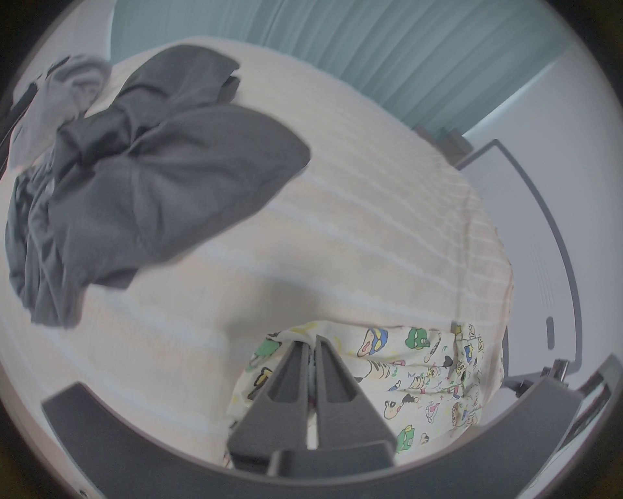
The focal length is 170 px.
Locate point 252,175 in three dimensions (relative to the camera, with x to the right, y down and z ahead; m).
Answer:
(-0.063, -0.079, 0.167)

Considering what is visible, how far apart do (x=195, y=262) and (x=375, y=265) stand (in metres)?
0.22

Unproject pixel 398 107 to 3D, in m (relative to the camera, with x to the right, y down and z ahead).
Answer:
(0.671, -1.086, 0.957)

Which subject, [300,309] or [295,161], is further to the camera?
[295,161]

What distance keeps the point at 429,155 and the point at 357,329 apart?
1.00 metres

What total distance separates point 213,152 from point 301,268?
15.7 cm

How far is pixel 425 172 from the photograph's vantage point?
21.77 inches

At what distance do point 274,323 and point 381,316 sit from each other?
0.454 feet

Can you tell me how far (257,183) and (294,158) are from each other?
7.1 centimetres

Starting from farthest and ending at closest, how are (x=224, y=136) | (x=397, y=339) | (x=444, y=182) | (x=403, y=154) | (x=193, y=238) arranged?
(x=444, y=182) → (x=403, y=154) → (x=397, y=339) → (x=224, y=136) → (x=193, y=238)

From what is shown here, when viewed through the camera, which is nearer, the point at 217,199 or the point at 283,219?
the point at 217,199

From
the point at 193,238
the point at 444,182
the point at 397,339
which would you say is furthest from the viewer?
the point at 444,182

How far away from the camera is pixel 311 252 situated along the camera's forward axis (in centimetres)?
19.4

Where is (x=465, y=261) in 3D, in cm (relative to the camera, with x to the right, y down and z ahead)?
(47.4, 3.6, 40.2)

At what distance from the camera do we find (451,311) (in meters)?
0.29

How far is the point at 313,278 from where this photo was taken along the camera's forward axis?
18.3 cm

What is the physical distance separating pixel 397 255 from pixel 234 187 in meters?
0.26

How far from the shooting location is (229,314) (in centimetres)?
13.5

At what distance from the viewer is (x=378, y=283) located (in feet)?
0.72

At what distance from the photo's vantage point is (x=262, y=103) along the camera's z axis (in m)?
0.27

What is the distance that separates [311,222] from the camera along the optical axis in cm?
21.0

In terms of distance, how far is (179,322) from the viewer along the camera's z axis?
11.4cm
